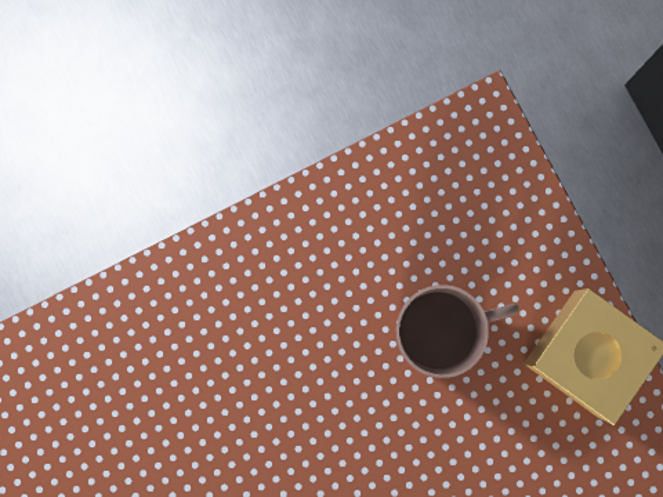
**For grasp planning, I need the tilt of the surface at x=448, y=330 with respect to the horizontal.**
~0°

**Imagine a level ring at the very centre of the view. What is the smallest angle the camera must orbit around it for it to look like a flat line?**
~83°

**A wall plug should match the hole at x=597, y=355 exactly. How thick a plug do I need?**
~0.04 m

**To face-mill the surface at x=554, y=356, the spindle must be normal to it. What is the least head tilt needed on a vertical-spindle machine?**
~0°

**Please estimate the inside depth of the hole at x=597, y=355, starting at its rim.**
~0.01 m

